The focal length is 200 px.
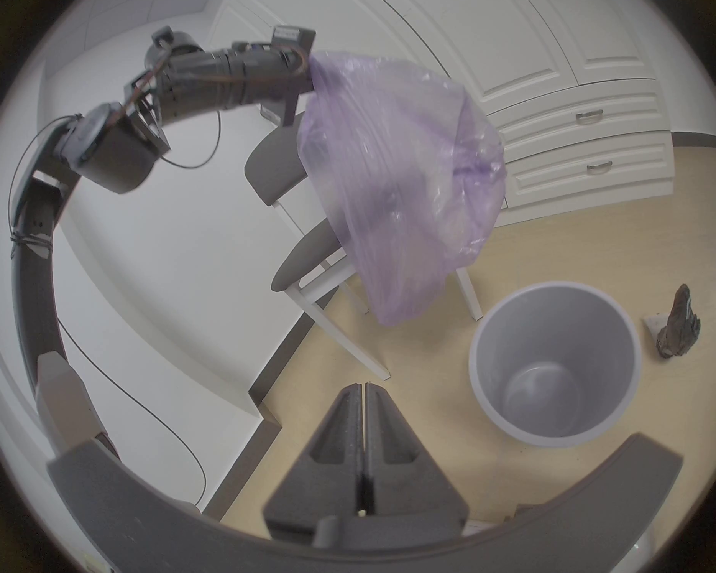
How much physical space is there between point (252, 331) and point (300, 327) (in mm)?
271

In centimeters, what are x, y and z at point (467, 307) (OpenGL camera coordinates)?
(35.3, -6.9, -58.8)

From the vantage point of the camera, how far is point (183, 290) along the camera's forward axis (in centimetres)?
70.5

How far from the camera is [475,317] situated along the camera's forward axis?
524 mm

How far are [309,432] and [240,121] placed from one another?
5.312ft

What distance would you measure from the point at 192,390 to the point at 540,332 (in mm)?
948

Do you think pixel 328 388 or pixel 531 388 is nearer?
pixel 531 388

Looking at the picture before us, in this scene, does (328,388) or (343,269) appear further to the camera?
(328,388)

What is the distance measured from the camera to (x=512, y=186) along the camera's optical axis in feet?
1.91

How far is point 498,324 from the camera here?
26.9cm

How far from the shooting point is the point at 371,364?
53.5 centimetres

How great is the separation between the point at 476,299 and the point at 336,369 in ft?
1.89

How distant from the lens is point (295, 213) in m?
1.11

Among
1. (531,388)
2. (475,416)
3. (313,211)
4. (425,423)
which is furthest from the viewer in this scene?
(313,211)

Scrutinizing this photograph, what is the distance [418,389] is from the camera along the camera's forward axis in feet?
1.65

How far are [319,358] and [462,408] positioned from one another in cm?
65.4

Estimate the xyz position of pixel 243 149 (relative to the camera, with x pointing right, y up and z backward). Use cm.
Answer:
(-66.5, 78.9, -91.0)

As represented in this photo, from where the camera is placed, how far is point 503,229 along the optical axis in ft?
2.32

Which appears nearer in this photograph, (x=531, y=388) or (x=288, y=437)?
(x=531, y=388)

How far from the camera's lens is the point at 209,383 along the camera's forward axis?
60.1 centimetres

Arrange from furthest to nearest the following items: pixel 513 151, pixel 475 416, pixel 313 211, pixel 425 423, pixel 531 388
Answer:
pixel 313 211, pixel 513 151, pixel 425 423, pixel 475 416, pixel 531 388

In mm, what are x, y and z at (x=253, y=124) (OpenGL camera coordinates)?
(-648, 991, -913)

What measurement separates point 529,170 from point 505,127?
179mm
